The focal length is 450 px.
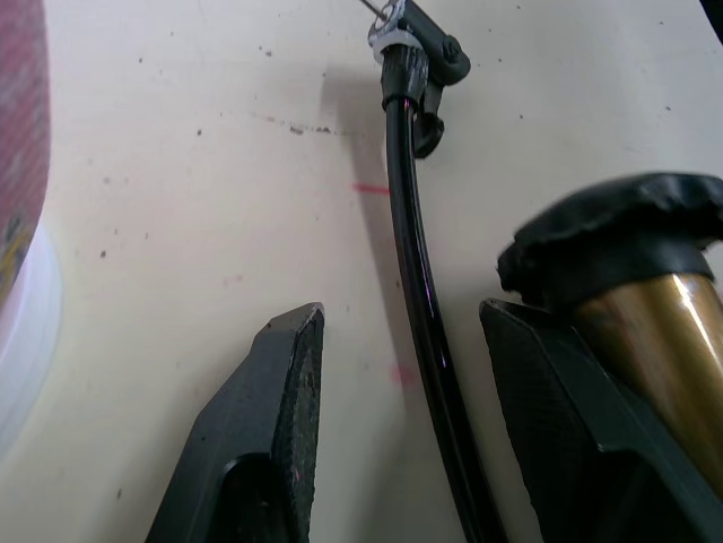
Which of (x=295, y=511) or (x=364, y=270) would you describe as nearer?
(x=295, y=511)

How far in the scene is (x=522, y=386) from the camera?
7.8cm

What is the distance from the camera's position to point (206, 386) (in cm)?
9.2

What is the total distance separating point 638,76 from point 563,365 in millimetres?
132

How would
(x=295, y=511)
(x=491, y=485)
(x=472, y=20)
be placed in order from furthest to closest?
(x=472, y=20) → (x=491, y=485) → (x=295, y=511)

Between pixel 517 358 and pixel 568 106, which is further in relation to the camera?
pixel 568 106

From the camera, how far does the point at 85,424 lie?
3.40 inches

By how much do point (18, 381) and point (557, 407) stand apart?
0.097 meters

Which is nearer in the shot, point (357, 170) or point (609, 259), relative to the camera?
point (609, 259)

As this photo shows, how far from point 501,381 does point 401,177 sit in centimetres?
4.9

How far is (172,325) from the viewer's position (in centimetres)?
9.8

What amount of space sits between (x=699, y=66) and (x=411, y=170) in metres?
0.131

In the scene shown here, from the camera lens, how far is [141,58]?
5.40 inches

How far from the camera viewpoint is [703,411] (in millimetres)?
66

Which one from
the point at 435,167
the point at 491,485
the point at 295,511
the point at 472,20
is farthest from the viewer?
the point at 472,20

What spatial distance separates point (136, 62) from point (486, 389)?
0.137 meters

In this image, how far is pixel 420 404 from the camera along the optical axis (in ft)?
0.312

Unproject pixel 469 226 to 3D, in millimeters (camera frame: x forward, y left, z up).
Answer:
(112, -26, 11)

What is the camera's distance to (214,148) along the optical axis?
0.403ft

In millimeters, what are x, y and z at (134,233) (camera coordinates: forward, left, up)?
(108, 56, 9)

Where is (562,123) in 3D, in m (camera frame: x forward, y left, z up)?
(0.135, -0.060, 0.044)

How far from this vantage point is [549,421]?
0.226 ft

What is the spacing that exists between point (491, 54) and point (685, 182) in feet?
0.317
